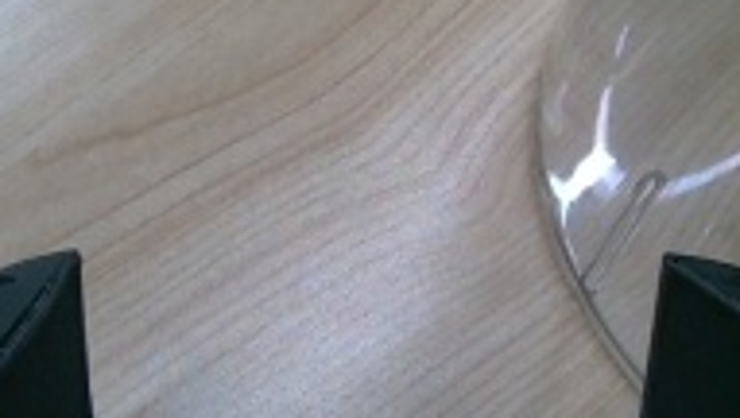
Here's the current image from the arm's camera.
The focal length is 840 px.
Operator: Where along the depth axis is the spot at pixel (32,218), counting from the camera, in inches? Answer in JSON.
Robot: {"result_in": 5.3}
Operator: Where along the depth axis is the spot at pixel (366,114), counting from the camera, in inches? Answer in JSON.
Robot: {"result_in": 6.0}
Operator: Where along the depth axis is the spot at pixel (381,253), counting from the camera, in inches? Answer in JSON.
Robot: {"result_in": 5.4}
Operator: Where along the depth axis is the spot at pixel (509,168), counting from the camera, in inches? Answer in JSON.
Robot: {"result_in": 5.9}
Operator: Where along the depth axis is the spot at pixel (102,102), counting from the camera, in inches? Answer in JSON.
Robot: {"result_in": 5.8}
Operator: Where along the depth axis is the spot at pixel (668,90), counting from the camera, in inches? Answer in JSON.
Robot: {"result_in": 6.4}
